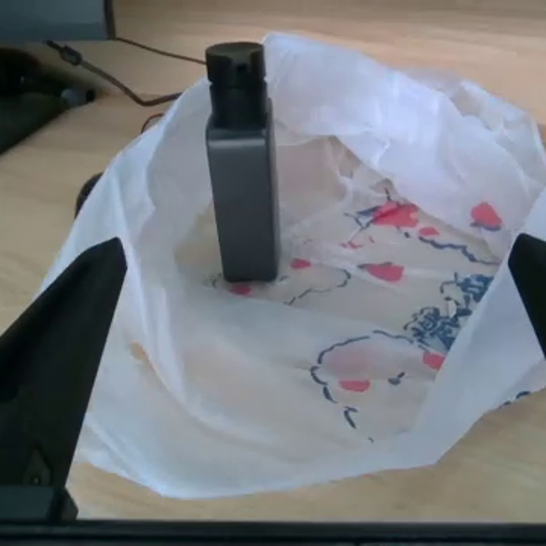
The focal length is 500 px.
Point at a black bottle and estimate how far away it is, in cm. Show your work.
Pixel: (241, 149)
Edges: (233, 42), (249, 282)
Size in the image = √((249 − 233)² + (282 − 42)²) = 241 px
Physical size ≈ 13.8 cm
Depth = focal length × physical size ÷ size in the image = 500 × 13.8 ÷ 241 = 28.6 cm
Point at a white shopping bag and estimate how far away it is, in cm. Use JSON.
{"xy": [311, 378], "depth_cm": 22.9}
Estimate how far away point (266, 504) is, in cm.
20.4
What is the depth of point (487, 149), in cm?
35.4
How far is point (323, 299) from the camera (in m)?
0.303
